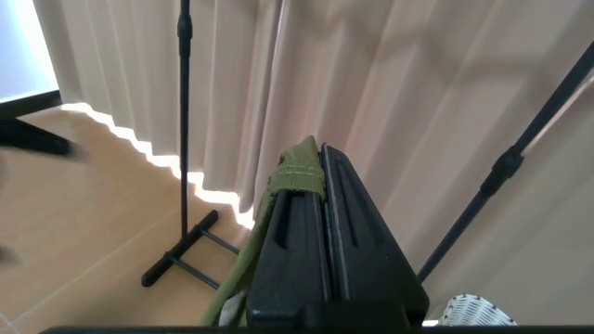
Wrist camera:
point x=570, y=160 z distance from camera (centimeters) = 70.1
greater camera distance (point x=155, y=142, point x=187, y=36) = point x=155, y=142
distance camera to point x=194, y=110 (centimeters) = 115.8
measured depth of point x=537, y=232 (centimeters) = 80.6
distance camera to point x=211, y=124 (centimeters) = 113.6
